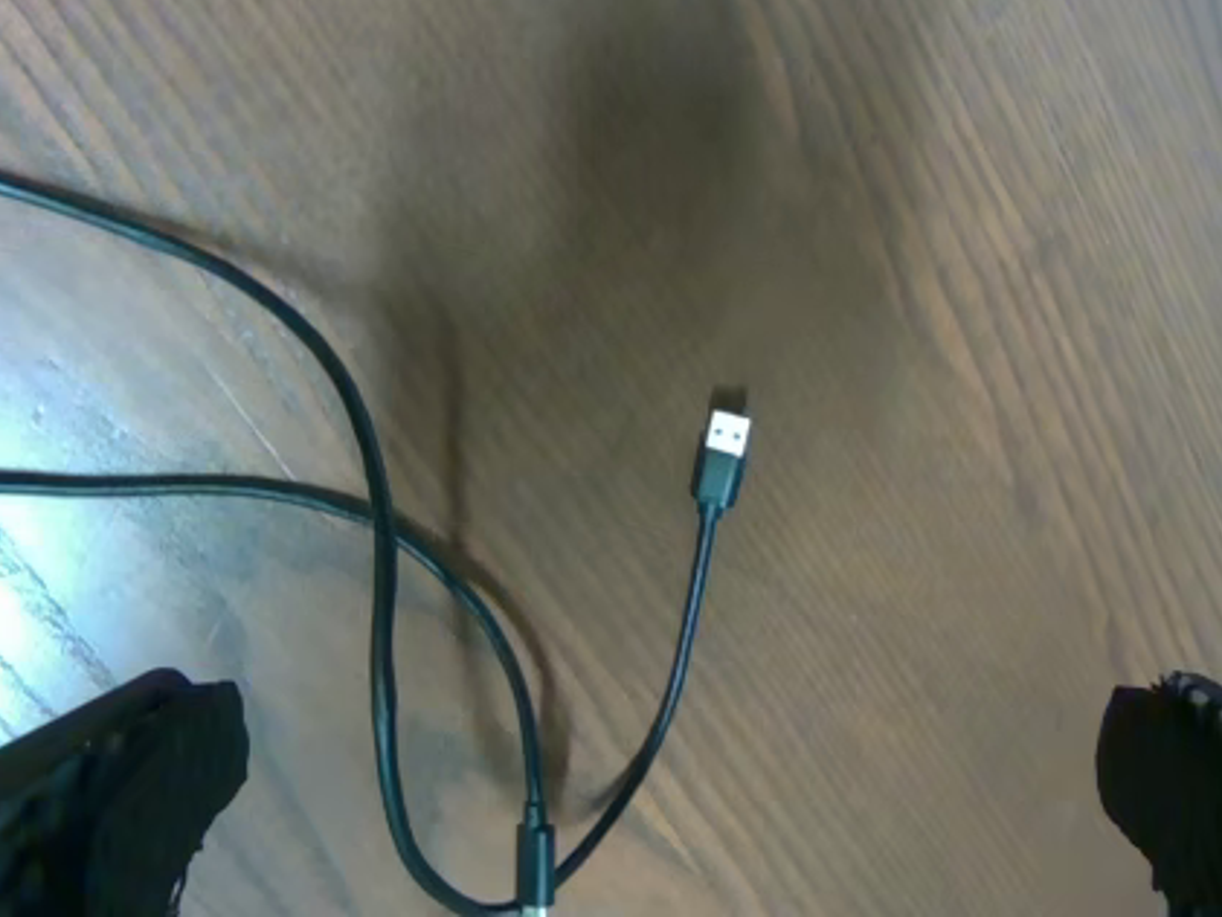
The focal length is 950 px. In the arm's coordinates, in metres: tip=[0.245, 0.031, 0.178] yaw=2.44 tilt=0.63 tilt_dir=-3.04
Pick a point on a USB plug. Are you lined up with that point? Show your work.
USB plug: pixel (730, 448)
Where the gripper would land, going straight down: (372, 502)
Error right in the image ≈ 0.107 m
Error up in the image ≈ 0.013 m
Image right, in the arm's axes = (cos(yaw), sin(yaw)) = (cos(2.44), sin(2.44)) = (-0.764, 0.645)
Image up, in the arm's axes = (-sin(yaw), cos(yaw)) = (-0.645, -0.764)
Move = error right · image right + error up · image up = 0.107 · (-0.764, 0.645) + 0.013 · (-0.645, -0.764) = (-0.090, 0.059) m
Target = tip + move = (0.245, 0.031) + (-0.090, 0.059) = (0.155, 0.090) m
Length of the move = √((-0.090)² + 0.059²) = 0.108 m
Lined up (within 0.02 m)? 0.108 ≥ 0.02, so no
